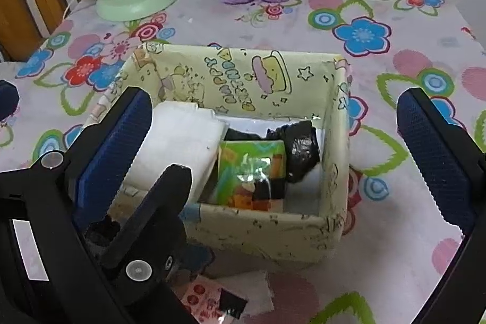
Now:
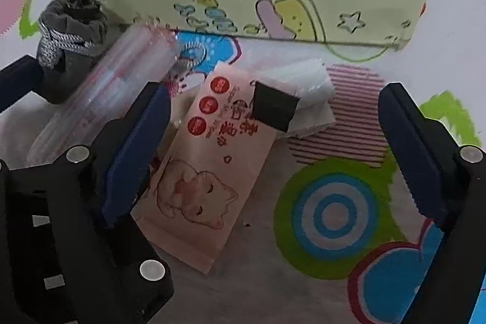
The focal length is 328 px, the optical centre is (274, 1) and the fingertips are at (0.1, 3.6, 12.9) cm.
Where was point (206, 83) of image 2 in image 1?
[191, 286]
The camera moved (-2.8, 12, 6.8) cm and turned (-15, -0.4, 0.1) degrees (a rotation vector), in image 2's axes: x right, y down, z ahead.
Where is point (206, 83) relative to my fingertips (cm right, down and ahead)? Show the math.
In image 1: (191, 286)
Lens distortion: too large to triangulate
Estimated depth ≈ 14.1 cm
Right of the camera ≈ -3.0 cm
Down from the camera ≈ 3.7 cm
From the fingertips = (right, down, depth) − fingertips = (-3.0, 3.7, 14.1) − (0.1, 3.6, 12.9) = (-3.1, 0.1, 1.2) cm
Is that point where the fingertips would close? maybe
